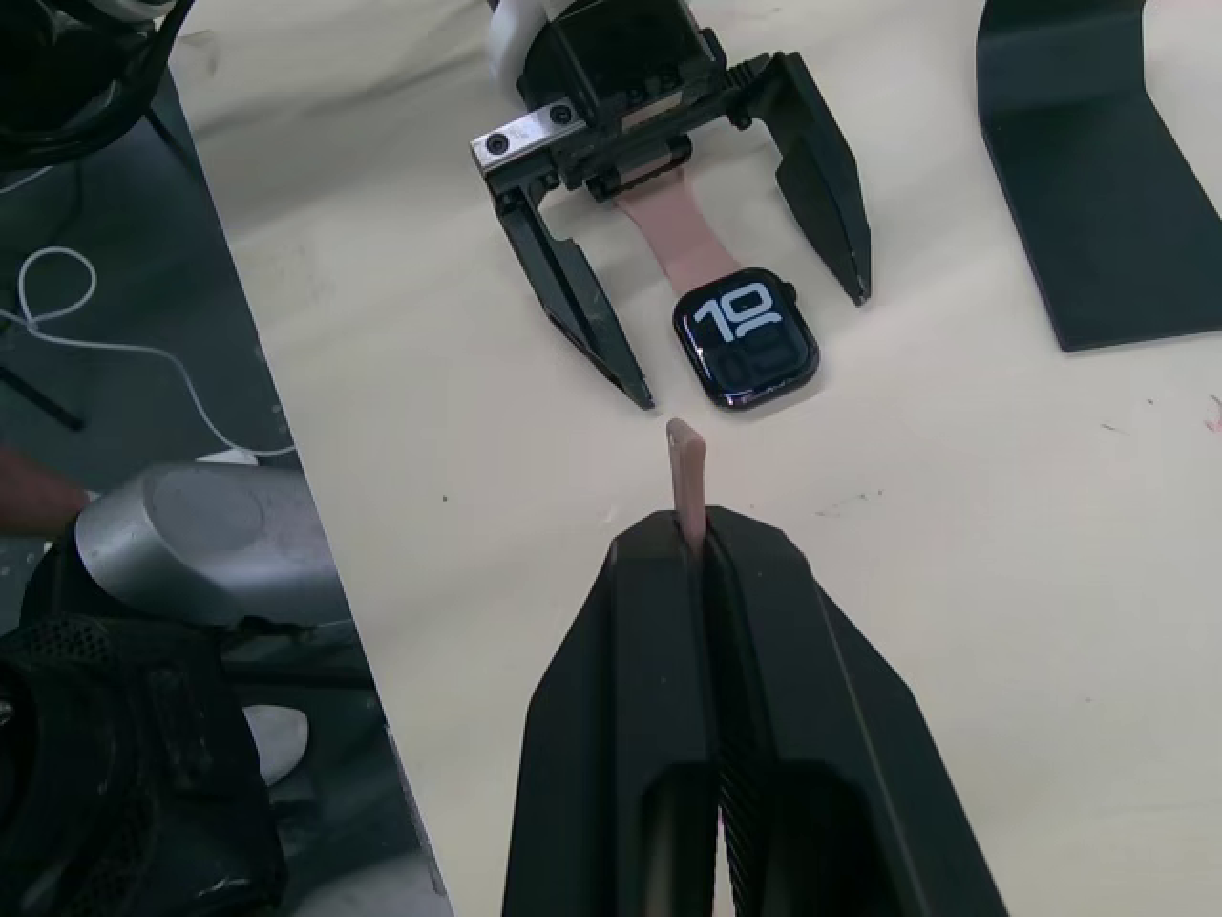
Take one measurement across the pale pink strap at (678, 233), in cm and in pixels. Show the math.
Physical size ≈ 2.1 cm
Edges: (651, 249), (704, 218)
Size in pixels = √((704 − 651)² + (249 − 218)²) = 61 px
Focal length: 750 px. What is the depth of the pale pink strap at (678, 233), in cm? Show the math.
Depth = focal length × physical size / size in pixels = 750 × 2.1 / 61 = 25.8 cm
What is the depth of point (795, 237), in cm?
23.7
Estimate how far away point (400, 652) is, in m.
0.20
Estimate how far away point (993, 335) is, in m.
0.21
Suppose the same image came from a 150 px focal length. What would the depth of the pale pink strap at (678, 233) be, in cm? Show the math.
Depth = focal length × physical size / size in pixels = 150 × 2.1 / 61 = 5.2 cm
